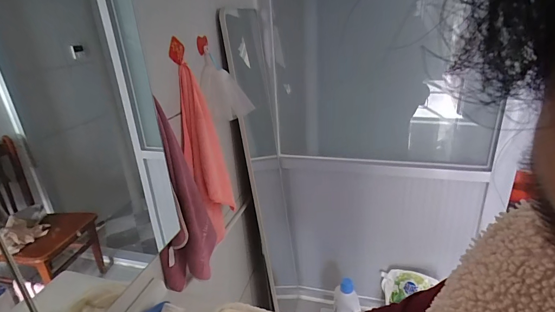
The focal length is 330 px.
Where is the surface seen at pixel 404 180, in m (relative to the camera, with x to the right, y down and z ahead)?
(0.546, 0.104, 1.402)

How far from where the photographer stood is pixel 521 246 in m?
0.231

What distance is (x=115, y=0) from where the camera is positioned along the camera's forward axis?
146.3 cm

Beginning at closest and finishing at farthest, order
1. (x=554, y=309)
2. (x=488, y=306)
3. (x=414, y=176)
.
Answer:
(x=554, y=309) < (x=488, y=306) < (x=414, y=176)

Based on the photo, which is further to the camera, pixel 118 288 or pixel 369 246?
pixel 369 246

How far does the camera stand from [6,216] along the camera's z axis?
6.257 ft

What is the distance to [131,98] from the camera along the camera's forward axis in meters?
1.626

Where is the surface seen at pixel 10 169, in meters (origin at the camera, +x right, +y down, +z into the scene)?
(-1.595, 0.079, 1.950)

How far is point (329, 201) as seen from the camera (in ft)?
5.513

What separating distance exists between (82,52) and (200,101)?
155.3cm

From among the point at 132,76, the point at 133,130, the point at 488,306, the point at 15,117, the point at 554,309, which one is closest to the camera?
the point at 554,309

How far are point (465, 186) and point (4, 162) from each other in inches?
96.58

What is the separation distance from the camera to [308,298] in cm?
184.3

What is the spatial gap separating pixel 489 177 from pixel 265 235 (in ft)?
3.580

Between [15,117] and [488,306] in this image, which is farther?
[15,117]

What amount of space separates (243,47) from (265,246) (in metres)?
1.757

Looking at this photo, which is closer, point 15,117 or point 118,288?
point 118,288

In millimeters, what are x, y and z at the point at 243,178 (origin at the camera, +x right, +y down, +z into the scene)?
(-125, 82, 1188)

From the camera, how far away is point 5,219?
190.4 cm

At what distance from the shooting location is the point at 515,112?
1.256 meters

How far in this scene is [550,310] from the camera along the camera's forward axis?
0.206 metres

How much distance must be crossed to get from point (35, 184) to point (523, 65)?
2.724 metres

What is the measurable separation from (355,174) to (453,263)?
60.7 cm
